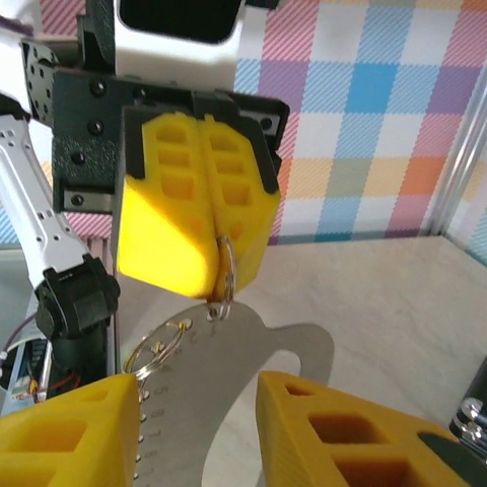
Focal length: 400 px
The lateral shift required before the jaws line up with the keys @ 249,357 is 18mm to the right.
From where the picture was taken, the keys @ 249,357 is about 136mm away.
